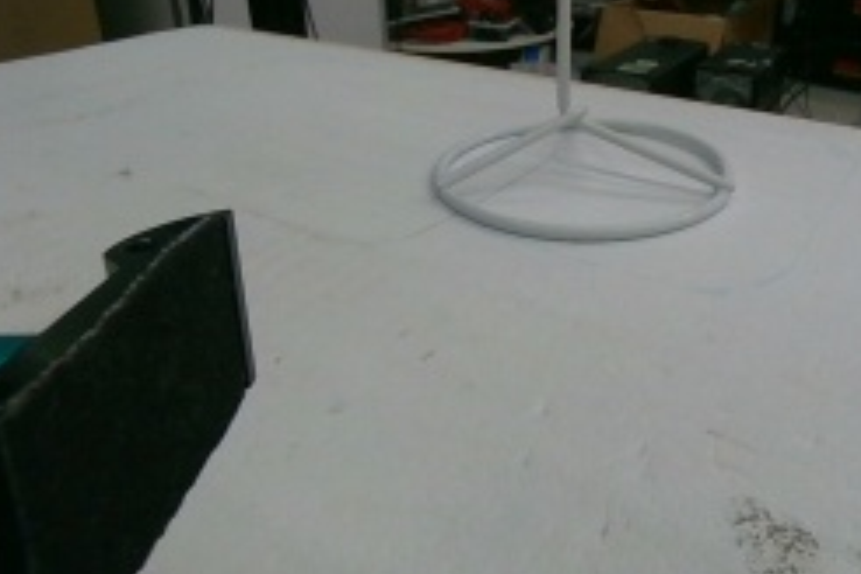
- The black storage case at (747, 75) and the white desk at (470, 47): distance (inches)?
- My estimate is 63.2 inches.
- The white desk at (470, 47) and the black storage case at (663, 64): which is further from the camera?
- It would be the white desk.
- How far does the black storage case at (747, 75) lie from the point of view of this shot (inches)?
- Maybe 69.3 inches.
